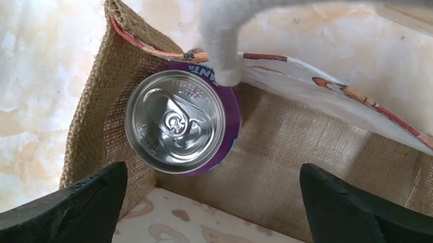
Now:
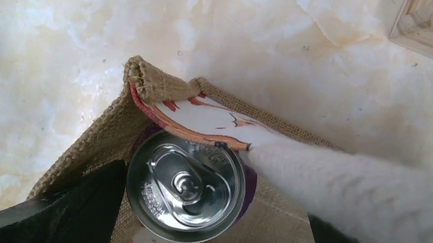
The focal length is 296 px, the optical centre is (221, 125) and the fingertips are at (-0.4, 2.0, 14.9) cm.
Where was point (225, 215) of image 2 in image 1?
[210, 147]
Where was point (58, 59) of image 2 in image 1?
[73, 29]
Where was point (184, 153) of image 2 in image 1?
[172, 94]
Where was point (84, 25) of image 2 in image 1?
out of view
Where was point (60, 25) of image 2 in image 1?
out of view
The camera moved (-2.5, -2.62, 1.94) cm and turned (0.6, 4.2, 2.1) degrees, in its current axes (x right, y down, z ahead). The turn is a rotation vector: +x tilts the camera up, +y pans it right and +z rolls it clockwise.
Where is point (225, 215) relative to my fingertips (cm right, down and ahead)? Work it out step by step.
Match in image 1: (210, 147)
Lens distortion: small
With the camera's turn undone = (210, 147) rotated by (-0.6, -4.2, -2.1) degrees = (189, 151)
Disparity in y = 151 − 215 = -64 px
Pixels from centre = 151 − 125 = 26 px
Depth = (focal length × move down − pixels from centre × move ahead) ÷ disparity = (296 × (-2.62) − 26 × 1.94) ÷ (-64) = (-775.52 − 50.44) ÷ (-64) = -825.96 ÷ (-64) = 12.9 cm
Right of the camera = (x − centre x) × depth ÷ focal length = (225 − 221) × 12.9 ÷ 296 = 0.2 cm
Down from the camera = (y − centre y) × depth ÷ focal length = (215 − 125) × 12.9 ÷ 296 = 3.9 cm
From the fingertips = (right, down, depth) − fingertips = (0.2, 3.9, 12.9) − (-0.4, 2.0, 14.9) = (0.6, 1.9, -2.0) cm
Between the fingers? maybe
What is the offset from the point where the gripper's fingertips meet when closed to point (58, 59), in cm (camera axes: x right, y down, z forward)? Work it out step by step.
Match in image 1: (73, 29)
Lens distortion: small
With the camera's turn undone = (73, 29) rotated by (-0.6, -4.2, -2.1) degrees = (42, 35)
Disparity in y = 35 − 59 = -24 px
Pixels from centre = 35 − 125 = -90 px
Depth = (focal length × move down − pixels from centre × move ahead) ÷ disparity = (296 × (-2.62) − (-90) × 1.94) ÷ (-24) = (-775.52 − (-174.6)) ÷ (-24) = -600.92 ÷ (-24) = 25.0 cm
Right of the camera = (x − centre x) × depth ÷ focal length = (58 − 221) × 25.0 ÷ 296 = -13.8 cm
Down from the camera = (y − centre y) × depth ÷ focal length = (59 − 125) × 25.0 ÷ 296 = -5.6 cm
From the fingertips = (right, down, depth) − fingertips = (-13.8, -5.6, 25.0) − (-0.4, 2.0, 14.9) = (-13.4, -7.6, 10.1) cm
Between the fingers? no
